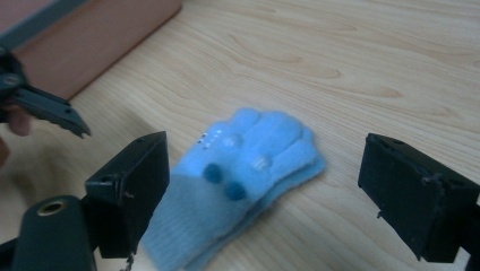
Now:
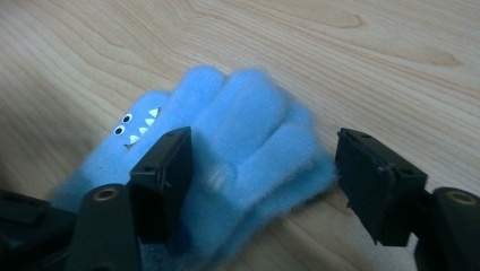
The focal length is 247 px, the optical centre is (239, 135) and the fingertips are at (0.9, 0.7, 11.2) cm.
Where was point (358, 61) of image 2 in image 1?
[338, 98]
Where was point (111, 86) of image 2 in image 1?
[184, 122]
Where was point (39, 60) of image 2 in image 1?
[137, 110]
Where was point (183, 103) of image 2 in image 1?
[234, 128]
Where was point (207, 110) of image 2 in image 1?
[249, 132]
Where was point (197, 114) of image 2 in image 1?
[242, 134]
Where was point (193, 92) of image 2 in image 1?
[239, 122]
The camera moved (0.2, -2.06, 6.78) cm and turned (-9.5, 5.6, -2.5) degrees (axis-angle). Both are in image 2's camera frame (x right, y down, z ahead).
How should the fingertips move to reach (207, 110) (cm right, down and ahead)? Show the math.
Same point in image 1: (249, 132)
Lens distortion: small
With the camera's turn undone = (249, 132) rotated by (9.5, -5.6, 2.5) degrees = (226, 90)
Parallax in y = 90 - 110 = -20 px
Pixels from centre = 90 - 135 = -45 px
Depth = (focal length * move down - pixels from centre * move ahead) / parallax = (247 * (-2.06) - (-45) * 6.78) / (-20) = (-508.82 - (-305.1)) / (-20) = -203.72 / (-20) = 10.2 cm
Right of the camera = (x - centre x) * depth / focal length = (207 - 239) * 10.2 / 247 = -1.3 cm
Down from the camera = (y - centre y) * depth / focal length = (110 - 135) * 10.2 / 247 = -1.0 cm
From the fingertips = (right, down, depth) - fingertips = (-1.3, -1.0, 10.2) - (0.9, 0.7, 11.2) = (-2.2, -1.7, -1.0) cm
Between the fingers? no
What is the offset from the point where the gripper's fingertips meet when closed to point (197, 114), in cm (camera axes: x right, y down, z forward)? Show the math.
Same point in image 1: (242, 134)
Lens distortion: small
With the camera's turn undone = (242, 134) rotated by (9.5, -5.6, 2.5) degrees = (219, 92)
Parallax in x = 219 - 197 = 22 px
Pixels from centre = 219 - 239 = -20 px
Depth = (focal length * move right - pixels from centre * move ahead) / parallax = (247 * 0.2 - (-20) * 6.78) / 22 = (49.4 - (-135.6)) / 22 = 185 / 22 = 8.4 cm
Right of the camera = (x - centre x) * depth / focal length = (197 - 239) * 8.4 / 247 = -1.4 cm
Down from the camera = (y - centre y) * depth / focal length = (114 - 135) * 8.4 / 247 = -0.7 cm
From the fingertips = (right, down, depth) - fingertips = (-1.4, -0.7, 8.4) - (0.9, 0.7, 11.2) = (-2.3, -1.4, -2.8) cm
Between the fingers? no
